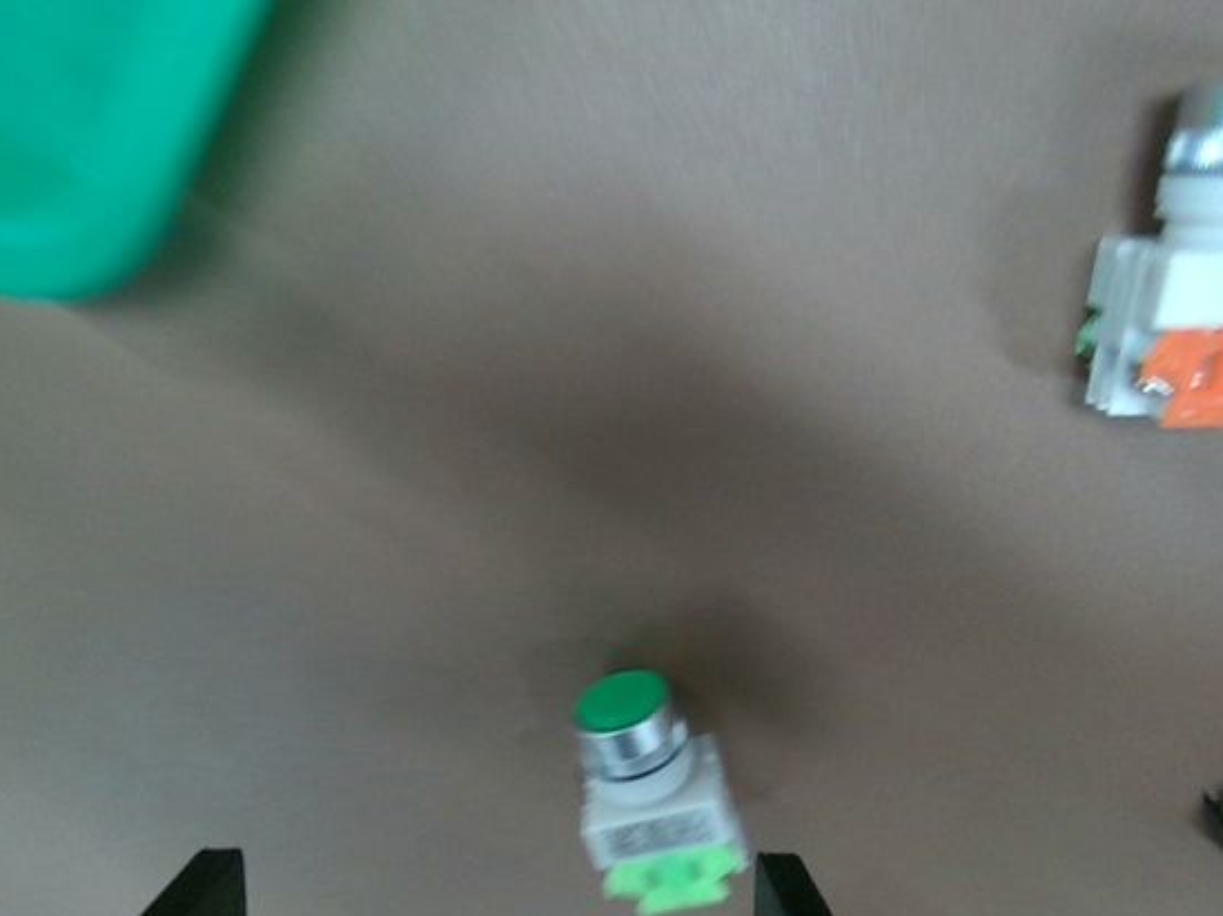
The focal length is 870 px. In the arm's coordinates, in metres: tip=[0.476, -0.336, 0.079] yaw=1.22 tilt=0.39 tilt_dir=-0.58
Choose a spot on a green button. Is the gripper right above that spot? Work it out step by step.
Green button: at (631, 696)
Spot straight below the gripper: (543, 645)
Offset right in the image ~ 0.024 m
Offset up in the image ~ -0.007 m
Image right, in the arm's axes = (cos(yaw), sin(yaw)) = (cos(1.22), sin(1.22)) = (0.344, 0.939)
Image up, in the arm's axes = (-sin(yaw), cos(yaw)) = (-0.939, 0.344)
Move = offset right * image right + offset up * image up = 0.024 * (0.344, 0.939) + (-0.007) * (-0.939, 0.344) = (0.015, 0.020) m
New position = tip + move = (0.476, -0.336) + (0.015, 0.020) = (0.491, -0.316) m
Length of the move = sqrt(0.015**2 + 0.020**2) = 0.025 m
Lined up (within 0.02 m)? 0.025 >= 0.02, so no
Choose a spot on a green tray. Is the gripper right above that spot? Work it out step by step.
Green tray: at (23, 139)
Spot straight below the gripper: (543, 645)
Offset right in the image ~ -0.109 m
Offset up in the image ~ 0.126 m
Image right, in the arm's axes = (cos(yaw), sin(yaw)) = (cos(1.22), sin(1.22)) = (0.344, 0.939)
Image up, in the arm's axes = (-sin(yaw), cos(yaw)) = (-0.939, 0.344)
Move = offset right * image right + offset up * image up = -0.109 * (0.344, 0.939) + 0.126 * (-0.939, 0.344) = (-0.156, -0.059) m
New position = tip + move = (0.476, -0.336) + (-0.156, -0.059) = (0.320, -0.395) m
Length of the move = sqrt((-0.156)**2 + (-0.059)**2) = 0.167 m
Lined up (within 0.02 m)? 0.167 >= 0.02, so no
